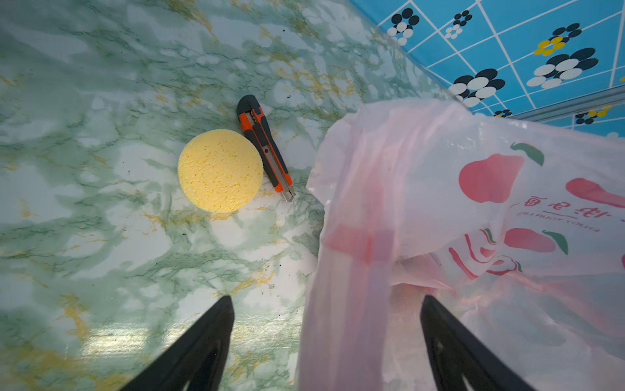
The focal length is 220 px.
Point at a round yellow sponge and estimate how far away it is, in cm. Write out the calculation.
Pixel: (220, 170)
Opposite edges: (213, 130), (227, 212)
Size in the image = √((227 - 213)² + (212 - 130)²) = 83 px
Real size ≈ 10.0 cm
Distance = focal length · real size / size in the image = 220 · 10.0 / 83 = 26.5 cm
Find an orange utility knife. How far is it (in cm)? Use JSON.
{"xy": [265, 145], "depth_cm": 33.8}
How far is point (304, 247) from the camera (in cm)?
37.4
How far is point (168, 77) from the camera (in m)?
0.287
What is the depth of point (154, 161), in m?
0.271
